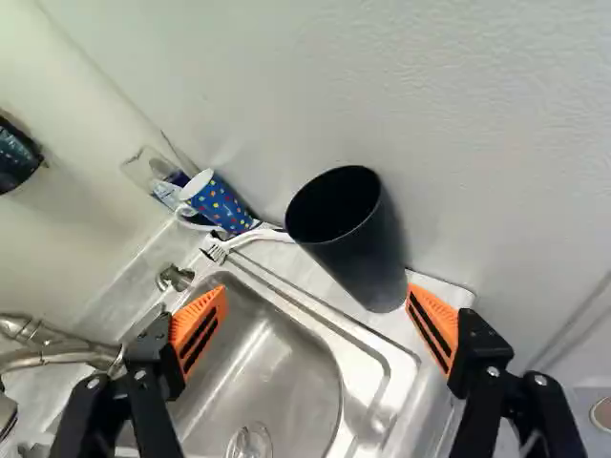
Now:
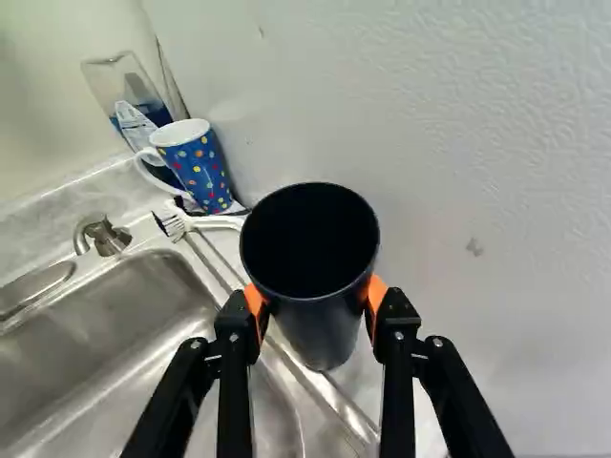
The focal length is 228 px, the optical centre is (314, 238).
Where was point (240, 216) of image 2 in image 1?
[257, 227]
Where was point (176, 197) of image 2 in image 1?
[211, 232]
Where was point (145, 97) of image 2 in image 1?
[168, 171]
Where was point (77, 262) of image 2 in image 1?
[165, 301]
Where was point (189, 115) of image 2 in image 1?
[199, 170]
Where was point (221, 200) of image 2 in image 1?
[242, 222]
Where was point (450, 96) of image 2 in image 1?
[301, 91]
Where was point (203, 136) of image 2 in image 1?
[211, 180]
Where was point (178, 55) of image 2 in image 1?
[175, 133]
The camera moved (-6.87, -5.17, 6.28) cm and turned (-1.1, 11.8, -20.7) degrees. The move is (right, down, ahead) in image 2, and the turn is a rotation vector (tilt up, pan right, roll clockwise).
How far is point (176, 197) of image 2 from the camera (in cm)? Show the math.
Same point in image 1: (211, 232)
Lens distortion: small
Corrected for the turn = (211, 232) rotated by (1.1, -11.8, 20.7) degrees = (160, 177)
Disparity in y = 177 - 197 = -20 px
Pixels from centre = 177 - 238 = -61 px
Depth = (focal length * move down - pixels from centre * move ahead) / disparity = (228 * (-5.17) - (-61) * 6.28) / (-20) = (-1178.76 - (-383.08)) / (-20) = -795.68 / (-20) = 39.8 cm
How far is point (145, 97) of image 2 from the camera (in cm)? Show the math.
Same point in image 1: (168, 171)
Lens distortion: small
Corrected for the turn = (168, 171) rotated by (1.1, -11.8, 20.7) degrees = (133, 90)
Disparity in x = 133 - 145 = -12 px
Pixels from centre = 133 - 314 = -181 px
Depth = (focal length * move right - pixels from centre * move ahead) / disparity = (228 * (-6.87) - (-181) * 6.28) / (-12) = (-1566.36 - (-1136.68)) / (-12) = -429.68 / (-12) = 35.8 cm
